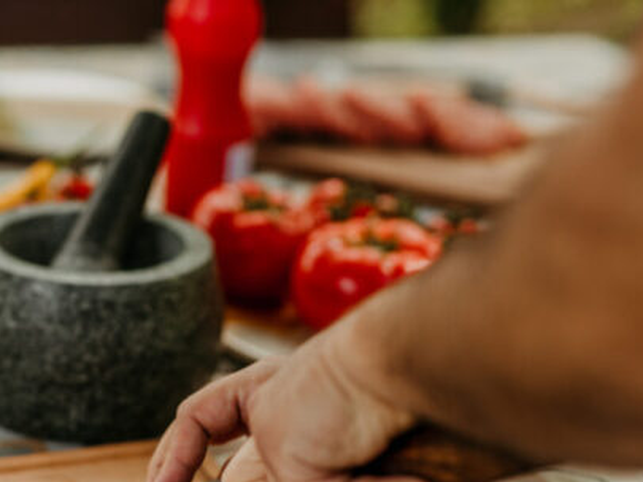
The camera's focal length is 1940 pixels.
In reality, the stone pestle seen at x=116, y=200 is 2.9cm wide.
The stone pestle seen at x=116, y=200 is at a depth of 107.6cm.
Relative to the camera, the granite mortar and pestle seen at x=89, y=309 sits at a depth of 103.4cm.
